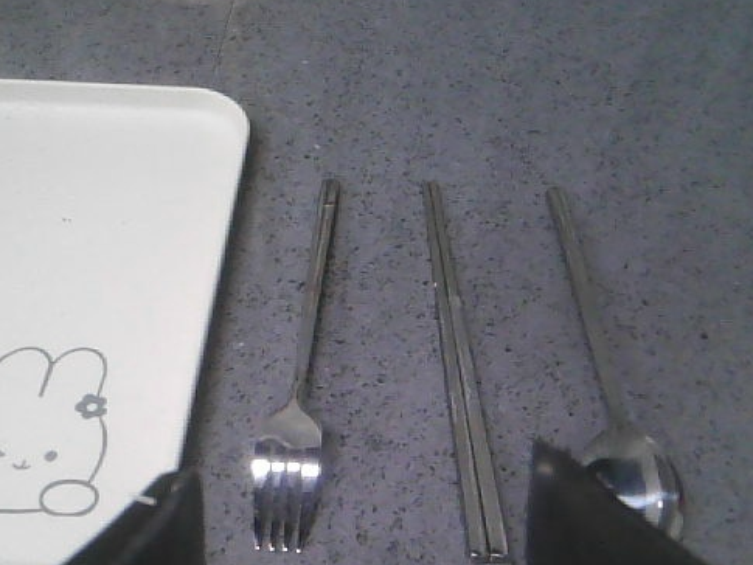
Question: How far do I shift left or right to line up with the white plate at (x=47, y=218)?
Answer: Should be 150mm to the left.

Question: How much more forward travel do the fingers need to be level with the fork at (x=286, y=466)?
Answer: About 147mm.

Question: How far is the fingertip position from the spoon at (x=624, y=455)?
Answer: 199mm in a straight line.

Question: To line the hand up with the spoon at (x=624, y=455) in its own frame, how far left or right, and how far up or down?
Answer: Move 97mm to the right and 81mm down.

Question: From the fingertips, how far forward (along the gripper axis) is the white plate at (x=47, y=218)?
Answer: Approx. 256mm.

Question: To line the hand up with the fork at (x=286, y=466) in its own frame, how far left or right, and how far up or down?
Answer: The gripper should go 30mm to the left and 82mm down.

